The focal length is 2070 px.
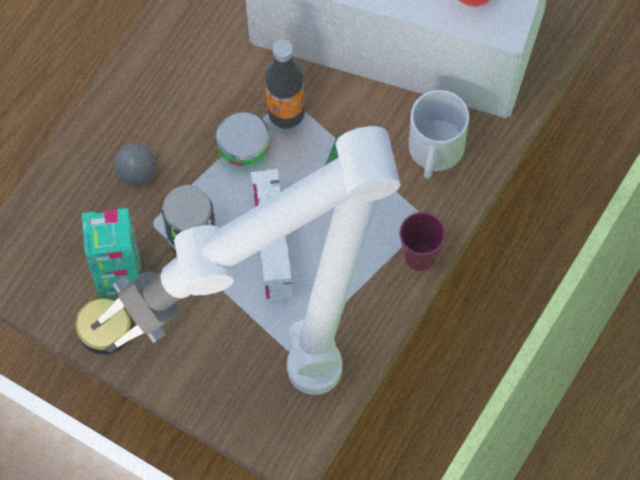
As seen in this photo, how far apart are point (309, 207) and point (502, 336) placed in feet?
4.566

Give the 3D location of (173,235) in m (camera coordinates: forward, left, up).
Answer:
(3.184, 0.226, 0.007)

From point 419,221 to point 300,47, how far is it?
1.218 feet

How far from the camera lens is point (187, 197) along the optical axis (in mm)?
3168

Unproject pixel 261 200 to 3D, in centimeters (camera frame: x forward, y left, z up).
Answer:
(321.0, 9.1, 6.1)

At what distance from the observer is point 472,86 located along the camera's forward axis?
3290 mm

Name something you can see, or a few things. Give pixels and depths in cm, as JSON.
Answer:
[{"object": "bottle", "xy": [285, 87], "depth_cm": 321.7}, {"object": "box", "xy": [276, 251], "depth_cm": 317.9}]

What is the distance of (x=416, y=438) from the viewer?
3786 millimetres

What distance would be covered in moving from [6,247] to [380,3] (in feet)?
2.326

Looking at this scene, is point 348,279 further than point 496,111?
No

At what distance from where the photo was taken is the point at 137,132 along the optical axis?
3354 mm

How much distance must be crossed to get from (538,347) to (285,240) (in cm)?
53.4

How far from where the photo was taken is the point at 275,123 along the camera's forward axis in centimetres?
334.8

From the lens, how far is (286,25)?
10.839ft

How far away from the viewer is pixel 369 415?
3.803 metres

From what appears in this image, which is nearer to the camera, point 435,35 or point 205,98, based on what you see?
point 435,35

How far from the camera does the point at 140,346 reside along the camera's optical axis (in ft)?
10.569

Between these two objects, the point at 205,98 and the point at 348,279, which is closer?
the point at 348,279
